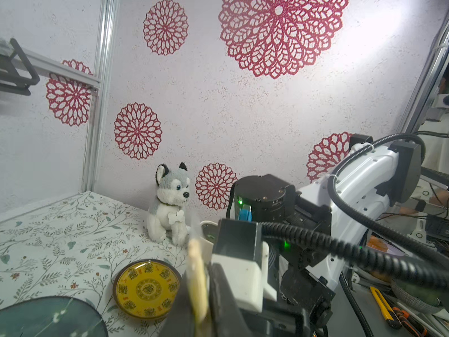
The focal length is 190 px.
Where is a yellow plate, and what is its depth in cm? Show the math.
Pixel: (147, 282)
Endpoints: (133, 316), (156, 259)
Apparent span = √((156 - 133)² + (316 - 259)²) = 61 px
Physical span ≈ 13.3 cm
Distance = focal length · physical span / apparent span = 190 · 13.3 / 61 = 41.4 cm
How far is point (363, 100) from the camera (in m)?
0.580
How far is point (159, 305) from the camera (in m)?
0.384
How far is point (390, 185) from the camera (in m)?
0.323
